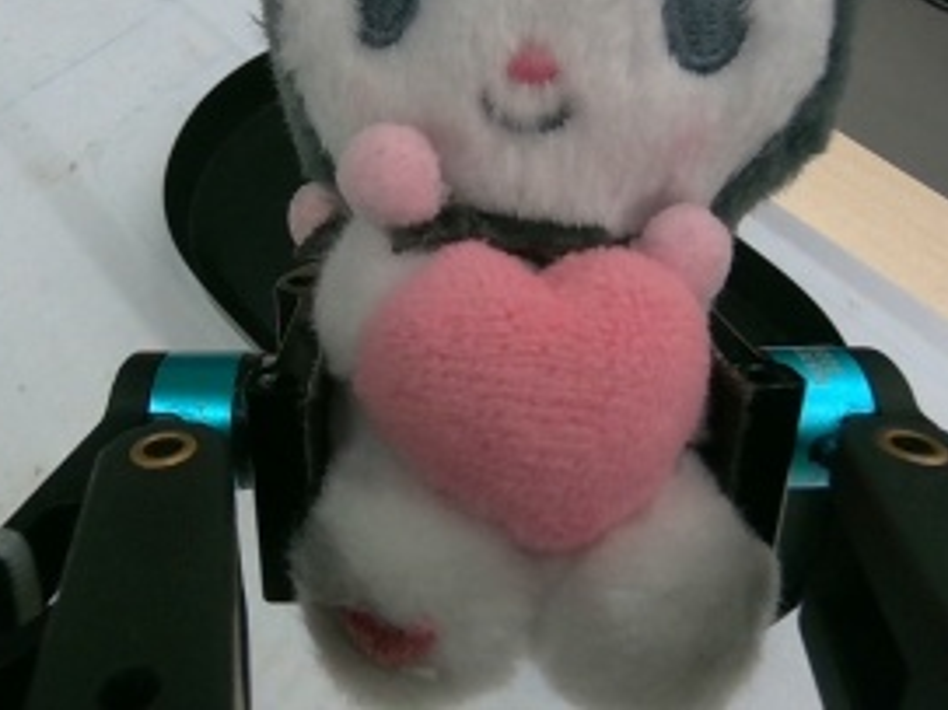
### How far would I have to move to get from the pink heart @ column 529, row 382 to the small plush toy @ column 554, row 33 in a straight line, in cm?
Roughly 3.0 cm in a straight line.

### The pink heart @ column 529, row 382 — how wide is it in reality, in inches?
Approximately 1.2 in.

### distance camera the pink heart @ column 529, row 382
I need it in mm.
Estimated at 64 mm.

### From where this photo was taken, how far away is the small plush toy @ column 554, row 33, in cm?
About 6.5 cm.

